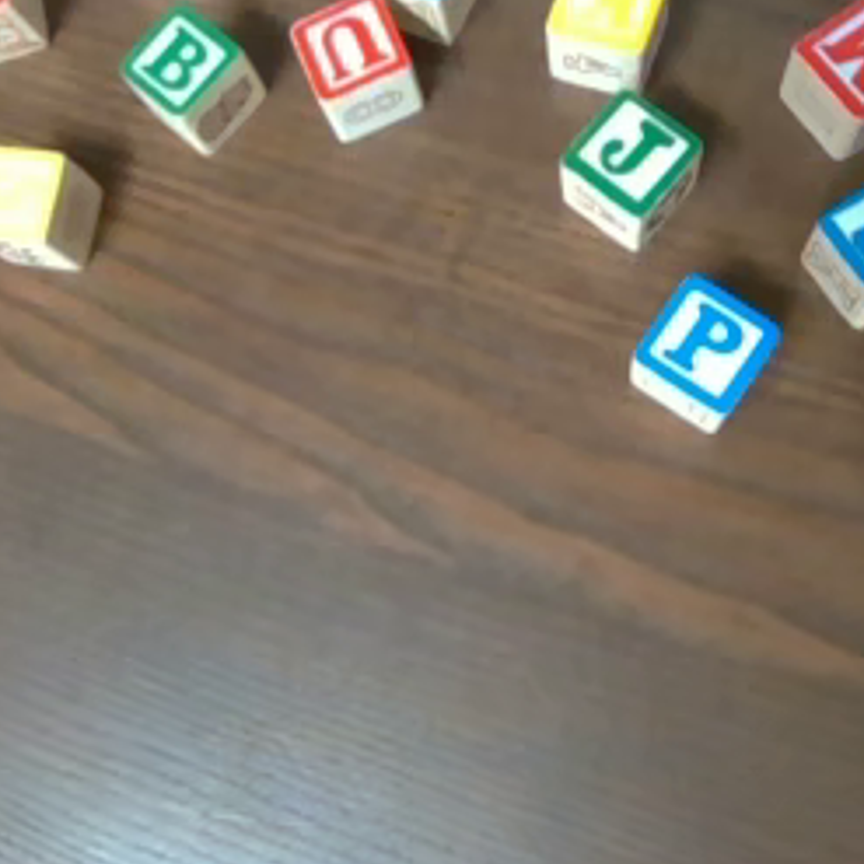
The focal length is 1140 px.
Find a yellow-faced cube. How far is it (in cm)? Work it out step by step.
Pixel: (610, 8)
Edge pixels: (555, 8), (664, 34)
Size in pixels = sqrt((664 - 555)^2 + (34 - 8)^2) = 112 px
Actual size ≈ 3.3 cm
Distance from the camera = focal length * actual size / size in pixels = 1140 * 3.3 / 112 = 33.6 cm
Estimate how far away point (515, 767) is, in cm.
32.3
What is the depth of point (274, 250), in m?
0.369
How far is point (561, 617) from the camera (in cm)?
33.0
